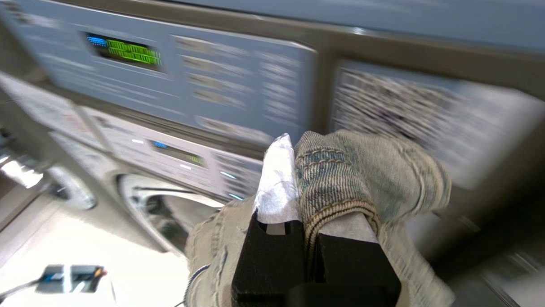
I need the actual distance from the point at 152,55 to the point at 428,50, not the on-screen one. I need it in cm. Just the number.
18.4
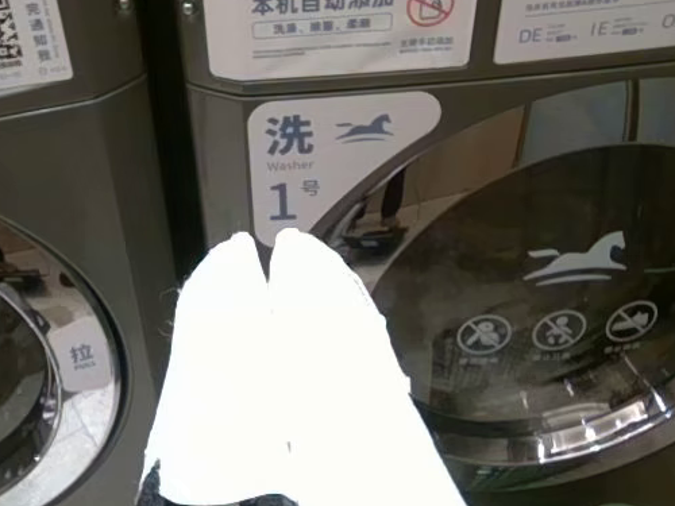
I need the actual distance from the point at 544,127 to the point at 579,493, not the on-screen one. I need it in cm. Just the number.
55.0
